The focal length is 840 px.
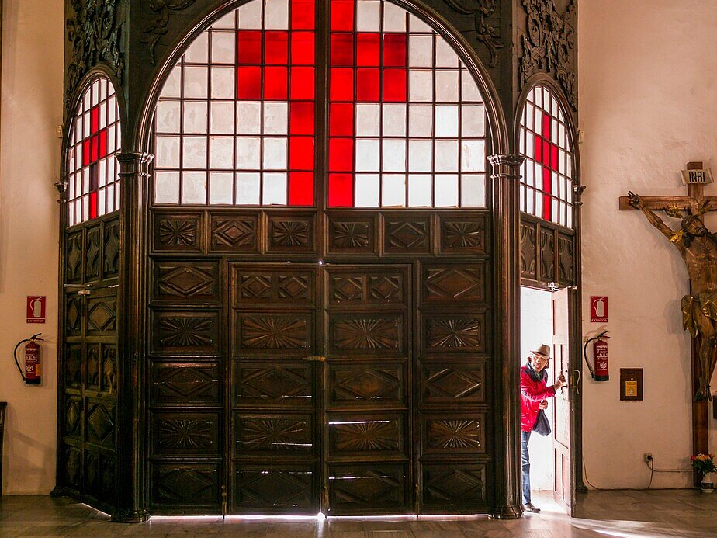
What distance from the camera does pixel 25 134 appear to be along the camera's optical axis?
9058 mm

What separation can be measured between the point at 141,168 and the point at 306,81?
1.72 meters

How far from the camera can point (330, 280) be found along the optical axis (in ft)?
25.4

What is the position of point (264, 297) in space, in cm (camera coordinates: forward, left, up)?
(775, 87, -26)

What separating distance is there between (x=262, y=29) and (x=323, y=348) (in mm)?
3027

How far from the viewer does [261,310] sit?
7719 millimetres

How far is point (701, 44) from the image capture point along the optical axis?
942 cm

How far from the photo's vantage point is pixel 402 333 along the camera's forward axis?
7.73 m

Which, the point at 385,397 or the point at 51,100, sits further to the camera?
the point at 51,100

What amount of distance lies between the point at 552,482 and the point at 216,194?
4.79 metres

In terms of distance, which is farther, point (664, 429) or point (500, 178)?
point (664, 429)

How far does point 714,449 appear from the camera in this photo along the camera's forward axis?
30.1ft

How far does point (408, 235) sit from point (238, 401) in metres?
2.18

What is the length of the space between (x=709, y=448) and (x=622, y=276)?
6.91 feet

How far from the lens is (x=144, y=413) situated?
302 inches

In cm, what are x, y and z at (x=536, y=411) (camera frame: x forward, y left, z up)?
(790, -168, -135)

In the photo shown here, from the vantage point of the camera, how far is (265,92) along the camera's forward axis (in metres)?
7.84

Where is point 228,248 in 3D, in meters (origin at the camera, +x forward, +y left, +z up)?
(7.77, 1.20, 0.19)

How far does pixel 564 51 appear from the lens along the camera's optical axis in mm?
8894

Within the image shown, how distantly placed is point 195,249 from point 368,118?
6.61ft
